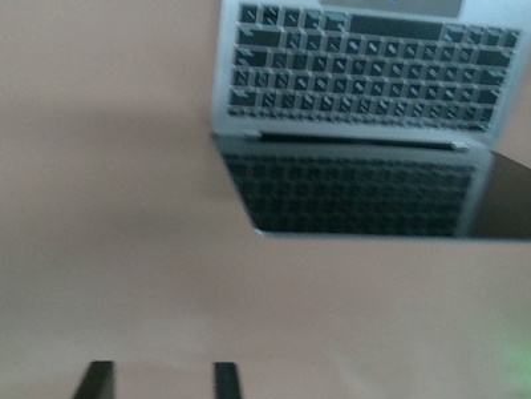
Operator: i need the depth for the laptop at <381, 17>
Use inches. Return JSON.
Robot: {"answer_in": 18.2}
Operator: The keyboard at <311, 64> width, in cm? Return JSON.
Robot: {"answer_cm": 10.1}
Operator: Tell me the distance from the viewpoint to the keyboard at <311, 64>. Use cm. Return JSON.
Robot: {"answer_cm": 47.0}
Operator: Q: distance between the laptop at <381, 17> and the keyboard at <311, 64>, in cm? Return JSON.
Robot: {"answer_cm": 7.4}
